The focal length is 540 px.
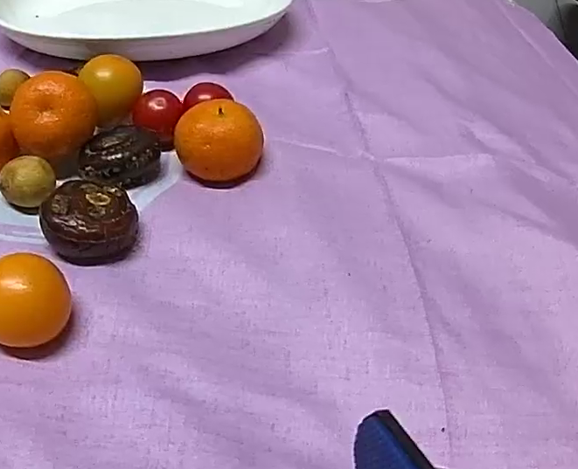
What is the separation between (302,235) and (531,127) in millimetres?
215

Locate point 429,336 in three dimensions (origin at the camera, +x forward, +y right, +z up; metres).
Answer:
(0.210, 0.058, -0.039)

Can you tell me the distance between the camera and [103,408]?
167 mm

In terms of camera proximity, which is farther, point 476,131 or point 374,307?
point 476,131

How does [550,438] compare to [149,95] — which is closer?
[550,438]

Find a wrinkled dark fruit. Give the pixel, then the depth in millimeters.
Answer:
[88,220], 211 millimeters

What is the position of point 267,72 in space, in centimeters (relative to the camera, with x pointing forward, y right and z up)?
(36.7, -1.1, 11.3)

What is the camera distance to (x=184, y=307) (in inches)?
8.19

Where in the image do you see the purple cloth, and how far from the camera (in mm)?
(403,263), 238 mm

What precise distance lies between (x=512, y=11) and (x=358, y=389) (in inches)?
21.24

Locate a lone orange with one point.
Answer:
(19,300)

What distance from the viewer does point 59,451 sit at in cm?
15.0

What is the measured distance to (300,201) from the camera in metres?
0.26

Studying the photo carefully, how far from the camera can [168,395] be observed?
0.576ft

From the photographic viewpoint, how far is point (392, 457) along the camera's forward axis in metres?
0.10

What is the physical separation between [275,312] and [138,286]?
0.06m

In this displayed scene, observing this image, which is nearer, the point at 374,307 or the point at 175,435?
the point at 175,435

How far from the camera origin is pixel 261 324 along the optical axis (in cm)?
20.6

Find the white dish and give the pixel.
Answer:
(141,31)

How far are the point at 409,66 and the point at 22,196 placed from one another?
0.29 meters

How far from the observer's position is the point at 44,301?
0.564 feet
